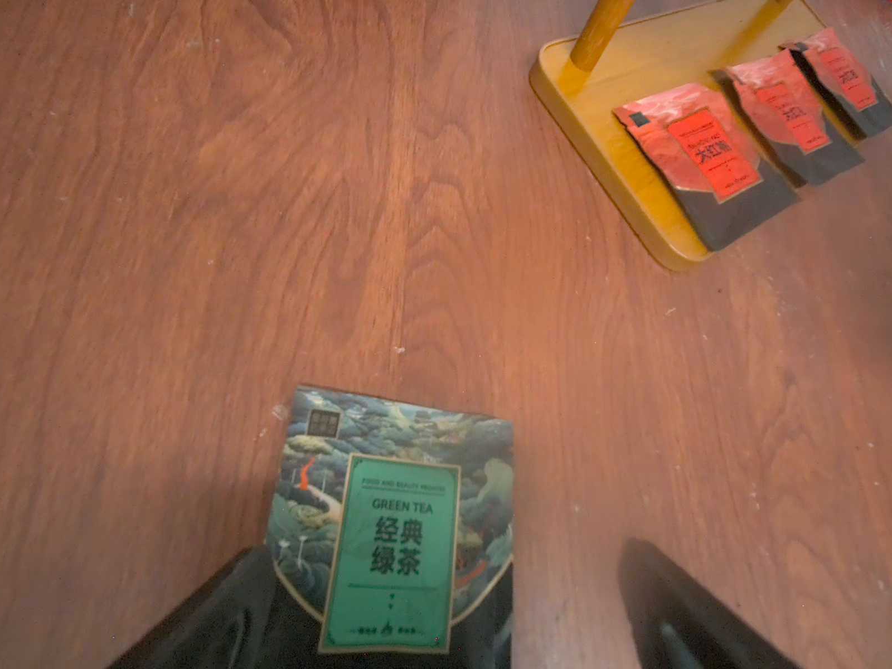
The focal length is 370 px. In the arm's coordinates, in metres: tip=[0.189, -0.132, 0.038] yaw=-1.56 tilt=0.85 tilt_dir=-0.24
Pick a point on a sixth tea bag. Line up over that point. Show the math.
Sixth tea bag: pixel (391, 521)
Going straight down, the gripper lands at: (425, 541)
Error right in the image ≈ -0.011 m
Error up in the image ≈ 0.006 m
Image right, in the arm's axes = (cos(yaw), sin(yaw)) = (cos(-1.56), sin(-1.56)) = (0.011, -1.000)
Image up, in the arm's axes = (-sin(yaw), cos(yaw)) = (1.000, 0.011)
Move = error right · image right + error up · image up = -0.011 · (0.011, -1.000) + 0.006 · (1.000, 0.011) = (0.006, 0.011) m
Goal = tip + move = (0.189, -0.132) + (0.006, 0.011) = (0.195, -0.121) m
Distance to move = √(0.006² + 0.011²) = 0.013 m
Lined up already (within 0.02 m)? 0.013 < 0.02, so yes
